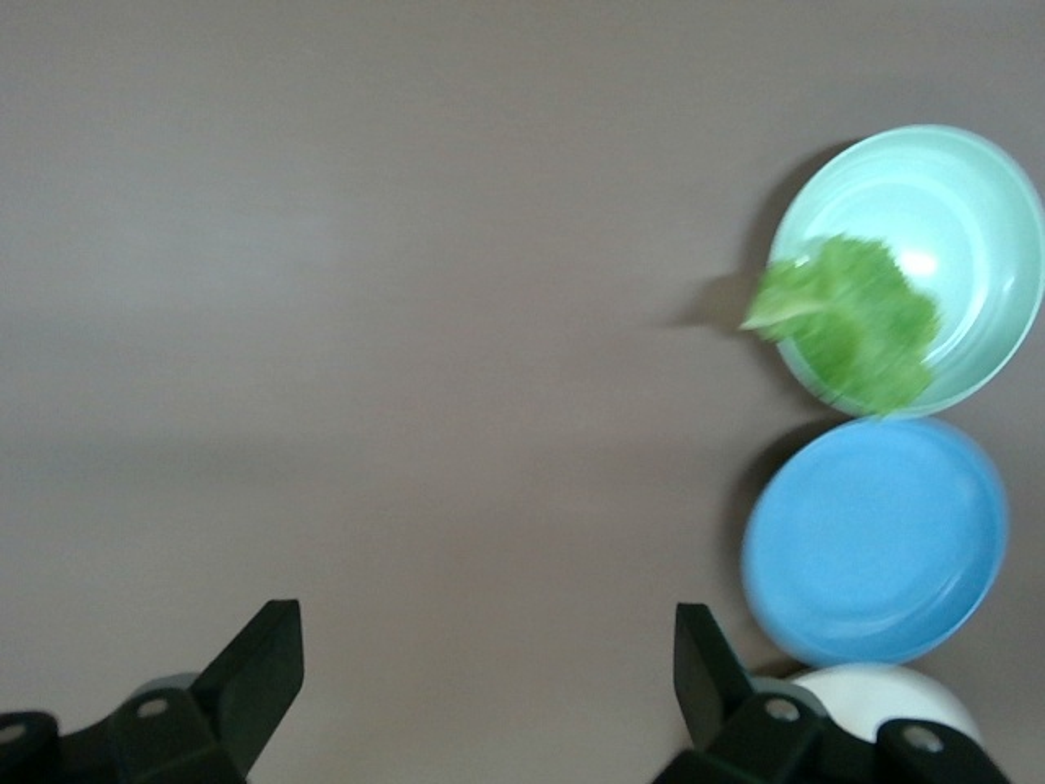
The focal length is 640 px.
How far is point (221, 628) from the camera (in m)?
0.48
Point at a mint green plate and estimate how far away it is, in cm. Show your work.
Pixel: (934, 191)
Endpoints: (844, 151), (1011, 355)
Span in pixels = √((1011 − 844)² + (355 − 151)²) = 264 px
Real span ≈ 18.8 cm
Distance from the camera = focal length × real span / span in pixels = 640 × 18.8 / 264 = 45.6 cm
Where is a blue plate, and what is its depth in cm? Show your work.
Pixel: (876, 538)
Endpoints: (743, 545), (1005, 538)
Span in pixels = √((1005 − 743)² + (545 − 538)²) = 262 px
Real span ≈ 20.1 cm
Distance from the camera = focal length × real span / span in pixels = 640 × 20.1 / 262 = 49.1 cm
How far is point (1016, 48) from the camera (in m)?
0.44
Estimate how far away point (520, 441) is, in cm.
46.7
